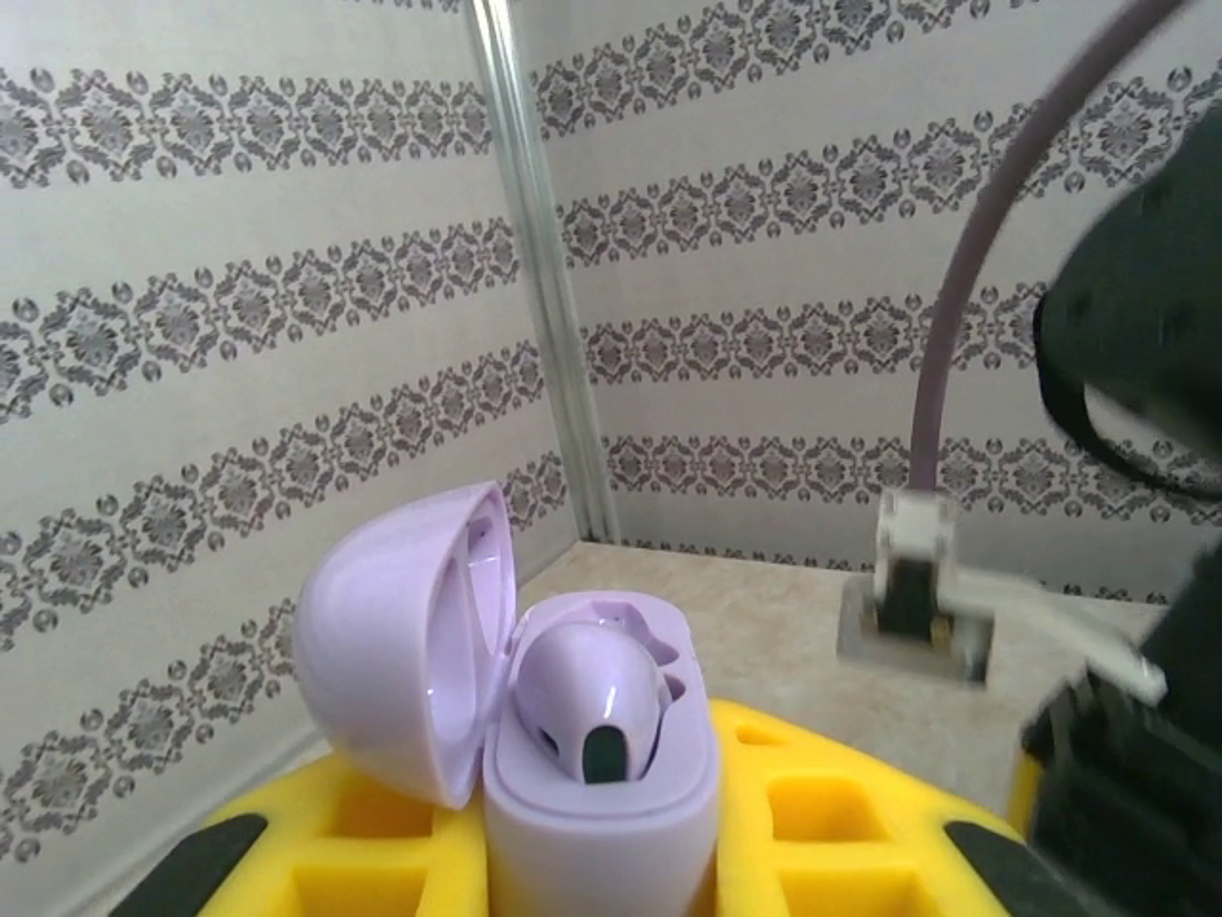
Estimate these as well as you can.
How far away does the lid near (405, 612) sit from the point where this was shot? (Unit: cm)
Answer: I'd say 6.3 cm.
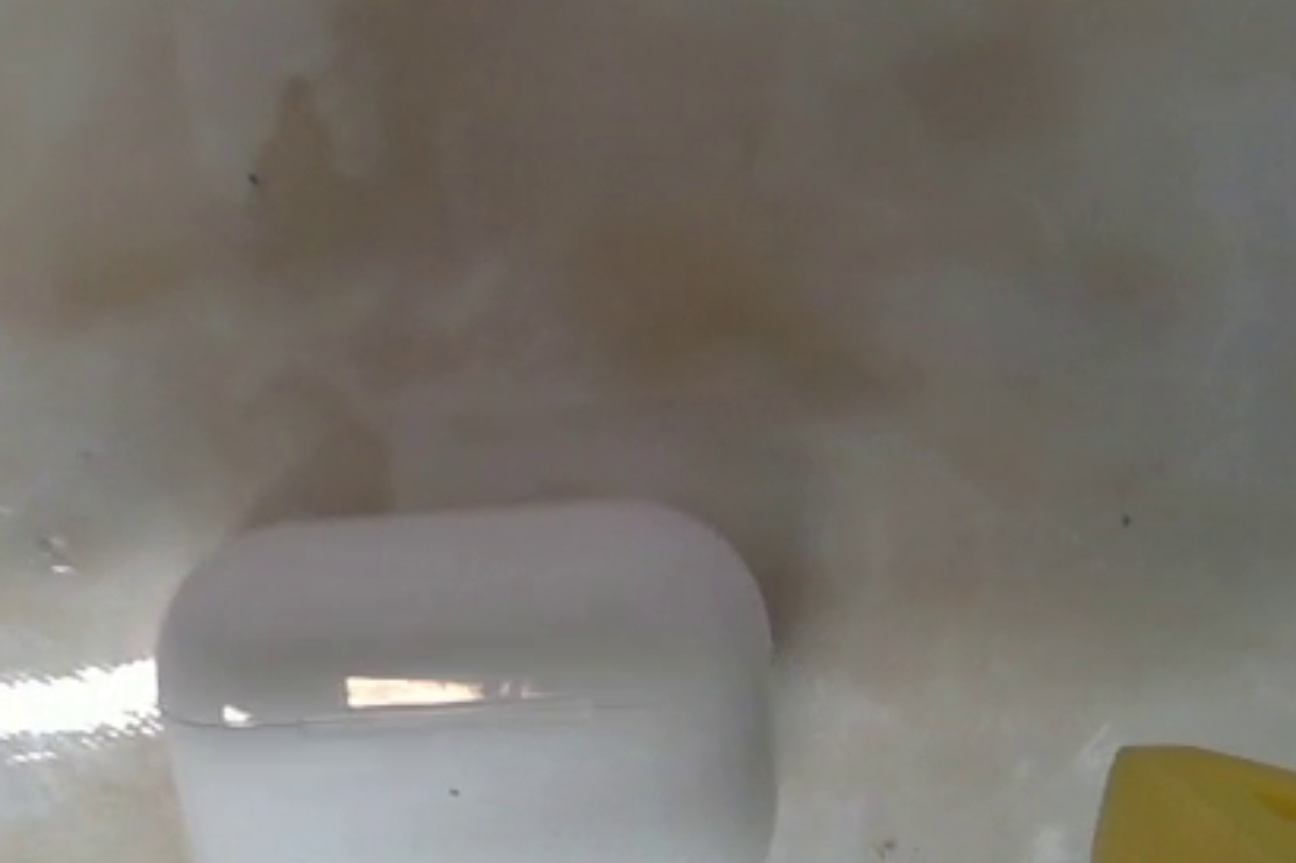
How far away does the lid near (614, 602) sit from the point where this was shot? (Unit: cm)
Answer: I'd say 11.3 cm.
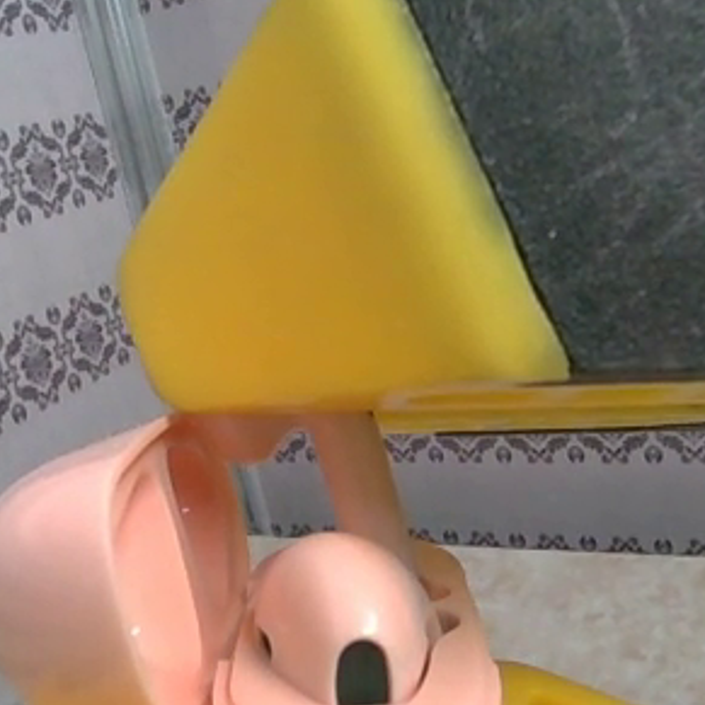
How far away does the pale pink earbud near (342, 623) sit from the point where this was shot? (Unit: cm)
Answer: I'd say 6.4 cm.
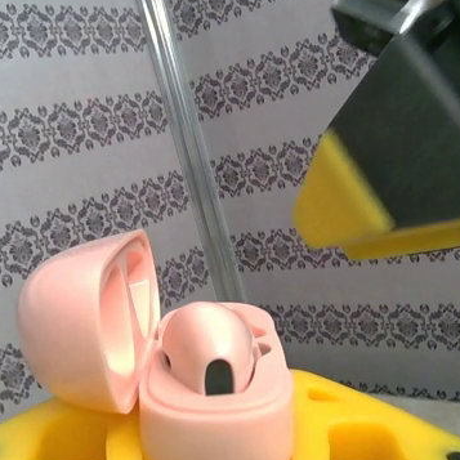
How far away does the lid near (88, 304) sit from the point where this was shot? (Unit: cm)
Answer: I'd say 6.4 cm.
